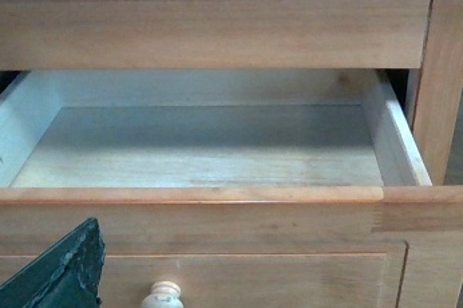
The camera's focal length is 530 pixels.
Depth-wise, along the approach, the round pale wooden knob near 162,305 lies in front of the fingers by 13.8 cm.
Depth-wise, along the approach, the drawer near 272,192 lies in front of the fingers by 16.2 cm.
Pointing the TCP at the round pale wooden knob near 162,305 means moving it in the image down.
